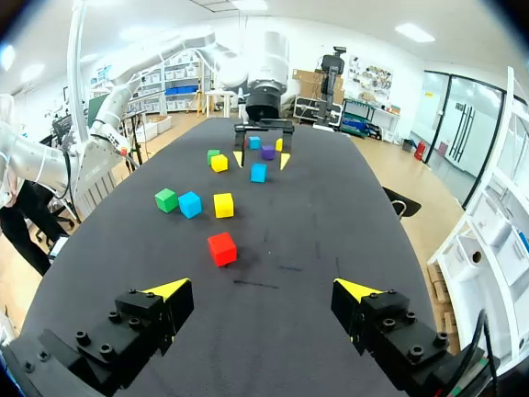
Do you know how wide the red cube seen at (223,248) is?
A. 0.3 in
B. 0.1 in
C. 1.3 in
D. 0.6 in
C.
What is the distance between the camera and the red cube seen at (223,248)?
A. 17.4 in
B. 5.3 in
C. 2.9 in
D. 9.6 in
D.
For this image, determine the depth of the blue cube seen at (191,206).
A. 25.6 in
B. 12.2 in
B.
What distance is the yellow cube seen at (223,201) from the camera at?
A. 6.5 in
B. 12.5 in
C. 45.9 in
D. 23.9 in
B.
